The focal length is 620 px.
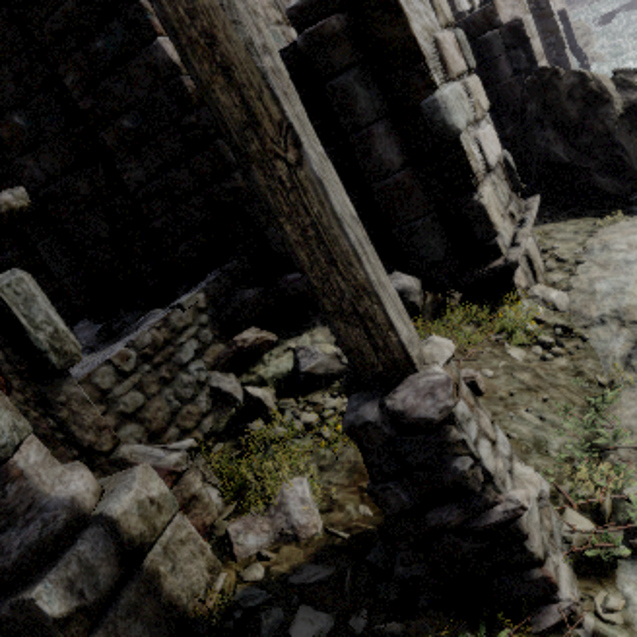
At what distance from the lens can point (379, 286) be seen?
278 cm

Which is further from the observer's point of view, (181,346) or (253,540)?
(181,346)

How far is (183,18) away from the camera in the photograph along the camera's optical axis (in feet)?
8.28

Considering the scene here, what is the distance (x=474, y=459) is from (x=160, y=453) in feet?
7.16

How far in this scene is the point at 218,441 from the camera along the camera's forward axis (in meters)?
5.21

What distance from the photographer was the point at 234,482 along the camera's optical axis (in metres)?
4.55

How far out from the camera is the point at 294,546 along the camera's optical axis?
12.1 feet

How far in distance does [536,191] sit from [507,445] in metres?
8.19

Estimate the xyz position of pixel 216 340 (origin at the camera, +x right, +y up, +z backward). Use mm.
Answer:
(-886, -227, -5913)

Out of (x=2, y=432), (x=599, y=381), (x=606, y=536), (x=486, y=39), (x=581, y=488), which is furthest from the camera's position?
(x=486, y=39)

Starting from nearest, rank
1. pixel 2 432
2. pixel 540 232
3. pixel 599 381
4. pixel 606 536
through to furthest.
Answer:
pixel 2 432 < pixel 606 536 < pixel 599 381 < pixel 540 232

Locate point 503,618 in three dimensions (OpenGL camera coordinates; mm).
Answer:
(894, -1442, -2790)

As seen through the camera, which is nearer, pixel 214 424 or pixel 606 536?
pixel 606 536

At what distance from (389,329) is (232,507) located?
2058 mm

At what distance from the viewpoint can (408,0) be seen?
19.3ft

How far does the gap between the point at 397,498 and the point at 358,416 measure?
450 mm

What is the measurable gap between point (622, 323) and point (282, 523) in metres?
4.04

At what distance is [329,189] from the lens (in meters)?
2.65

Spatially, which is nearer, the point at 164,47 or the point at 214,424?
the point at 214,424

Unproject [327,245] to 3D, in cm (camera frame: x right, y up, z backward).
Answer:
(6, 30, -271)

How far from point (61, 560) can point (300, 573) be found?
1.22 m

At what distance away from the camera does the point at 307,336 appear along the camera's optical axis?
6009mm

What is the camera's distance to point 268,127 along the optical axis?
2588 millimetres
